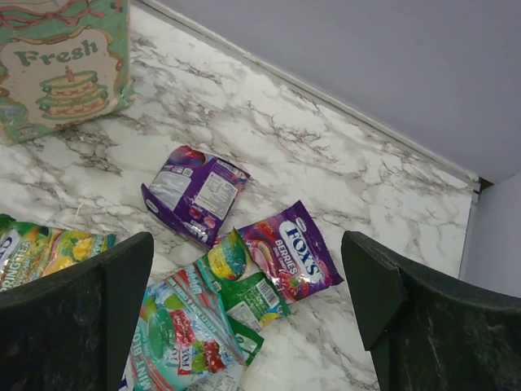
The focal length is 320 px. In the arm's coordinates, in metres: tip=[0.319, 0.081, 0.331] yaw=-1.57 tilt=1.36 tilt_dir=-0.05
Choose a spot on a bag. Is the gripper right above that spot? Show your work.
Bag: at (63, 49)
Where the gripper would land: (211, 310)
Offset right in the image ≈ -0.187 m
Offset up in the image ≈ 0.263 m
Image right, in the arm's axes = (cos(yaw), sin(yaw)) = (cos(-1.57), sin(-1.57)) = (0.001, -1.000)
Image up, in the arm's axes = (-sin(yaw), cos(yaw)) = (1.000, 0.001)
Move = offset right × image right + offset up × image up = -0.187 × (0.001, -1.000) + 0.263 × (1.000, 0.001) = (0.263, 0.187) m
Target = tip + move = (0.319, 0.081) + (0.263, 0.187) = (0.582, 0.268) m
Distance to move = √(0.263² + 0.187²) = 0.323 m
Lined up (within 0.02 m)? 0.323 ≥ 0.02, so no
